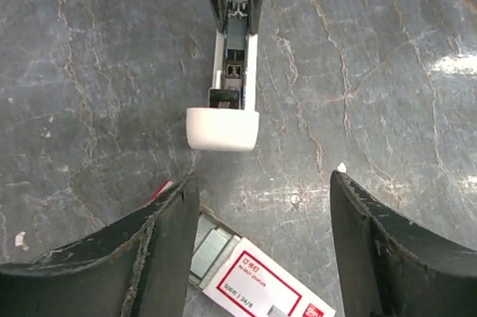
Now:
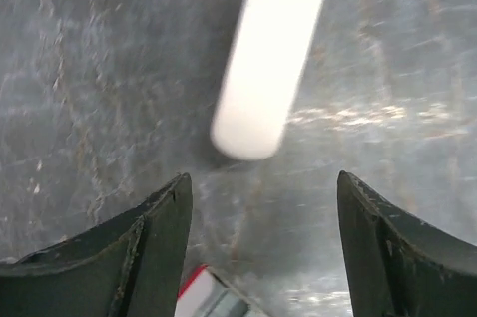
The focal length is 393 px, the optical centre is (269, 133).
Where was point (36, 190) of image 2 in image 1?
[47, 135]
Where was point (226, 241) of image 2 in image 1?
[186, 169]
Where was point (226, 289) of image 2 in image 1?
hidden
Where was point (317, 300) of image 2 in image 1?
[255, 210]
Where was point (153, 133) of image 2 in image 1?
[134, 97]
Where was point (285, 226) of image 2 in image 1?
[229, 158]
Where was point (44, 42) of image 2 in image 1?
[59, 41]
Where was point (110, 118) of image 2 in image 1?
[103, 88]
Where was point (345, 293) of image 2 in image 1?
[275, 205]
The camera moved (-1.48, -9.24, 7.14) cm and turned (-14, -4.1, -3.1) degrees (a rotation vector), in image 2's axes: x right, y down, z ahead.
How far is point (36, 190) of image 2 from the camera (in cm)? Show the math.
Match in image 1: (47, 135)
Lens distortion: small
Corrected for the turn = (47, 135) rotated by (14, 4.1, 3.1) degrees = (79, 27)
Parallax in y = 27 − 190 = -163 px
Pixels from centre = 27 − 133 = -106 px
Depth = (focal length × move down − pixels from centre × move ahead) ÷ parallax = (393 × (-9.24) − (-106) × 7.14) ÷ (-163) = (-3631.32 − (-756.84)) ÷ (-163) = -2874.48 ÷ (-163) = 17.6 cm
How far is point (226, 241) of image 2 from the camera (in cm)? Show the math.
Match in image 1: (186, 169)
Lens distortion: small
Corrected for the turn = (186, 169) rotated by (14, 4.1, 3.1) degrees = (215, 69)
Parallax in y = 69 − 241 = -172 px
Pixels from centre = 69 − 133 = -64 px
Depth = (focal length × move down − pixels from centre × move ahead) ÷ parallax = (393 × (-9.24) − (-64) × 7.14) ÷ (-172) = (-3631.32 − (-456.96)) ÷ (-172) = -3174.36 ÷ (-172) = 18.5 cm
